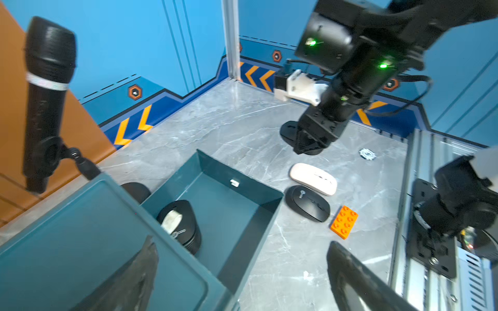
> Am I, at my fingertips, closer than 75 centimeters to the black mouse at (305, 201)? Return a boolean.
True
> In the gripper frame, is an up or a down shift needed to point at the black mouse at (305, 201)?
Down
